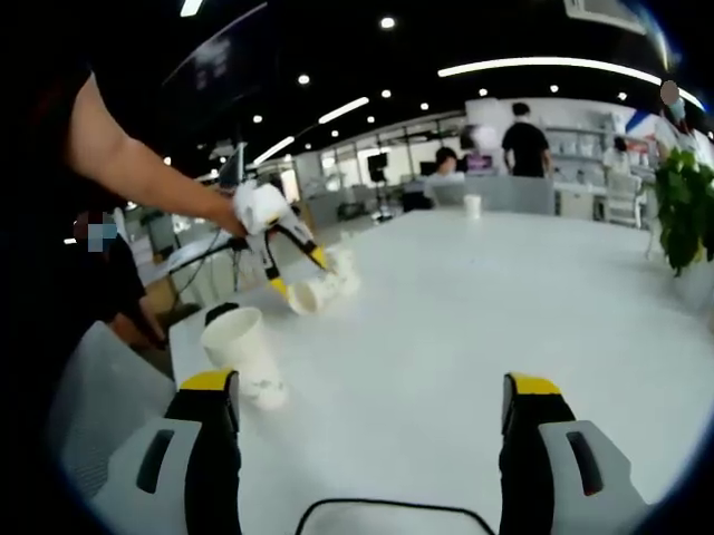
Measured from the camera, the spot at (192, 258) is 0.470 meters away.
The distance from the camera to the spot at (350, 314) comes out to 0.387 meters.
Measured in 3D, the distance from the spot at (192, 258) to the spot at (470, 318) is 0.614 meters.
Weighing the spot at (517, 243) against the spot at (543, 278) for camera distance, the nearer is the spot at (543, 278).
